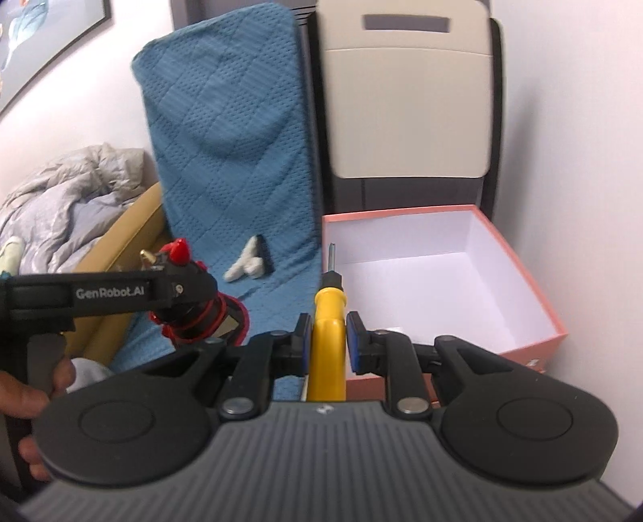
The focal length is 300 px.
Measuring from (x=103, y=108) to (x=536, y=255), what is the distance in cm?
151.6

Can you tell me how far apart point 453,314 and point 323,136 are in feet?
1.281

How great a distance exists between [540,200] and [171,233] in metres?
0.843

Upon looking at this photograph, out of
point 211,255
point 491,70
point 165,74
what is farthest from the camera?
point 211,255

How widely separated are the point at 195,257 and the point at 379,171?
450mm

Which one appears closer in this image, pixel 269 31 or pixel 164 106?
pixel 269 31

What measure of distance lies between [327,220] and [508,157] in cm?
51.5

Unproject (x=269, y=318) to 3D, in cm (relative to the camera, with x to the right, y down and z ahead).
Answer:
(-10.4, 13.2, 51.7)

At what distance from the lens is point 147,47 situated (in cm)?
41.6

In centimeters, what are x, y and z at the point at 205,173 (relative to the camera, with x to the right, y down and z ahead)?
(-25.5, -15.2, 56.6)

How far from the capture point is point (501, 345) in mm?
405

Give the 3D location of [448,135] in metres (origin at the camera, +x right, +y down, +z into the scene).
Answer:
(0.220, -0.200, 0.469)

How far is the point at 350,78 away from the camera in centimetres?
43.6

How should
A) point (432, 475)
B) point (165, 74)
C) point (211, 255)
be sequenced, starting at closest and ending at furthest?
point (432, 475), point (165, 74), point (211, 255)

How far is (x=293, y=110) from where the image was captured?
1.566ft

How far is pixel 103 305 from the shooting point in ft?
0.308

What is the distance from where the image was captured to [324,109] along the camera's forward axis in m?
0.469

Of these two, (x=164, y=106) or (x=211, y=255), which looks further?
(x=211, y=255)

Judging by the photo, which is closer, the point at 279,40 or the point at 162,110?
the point at 279,40

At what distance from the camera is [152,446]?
37 mm

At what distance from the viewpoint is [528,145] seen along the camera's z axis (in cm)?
52.9

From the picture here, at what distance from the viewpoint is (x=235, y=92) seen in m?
0.473

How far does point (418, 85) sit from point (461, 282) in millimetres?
379
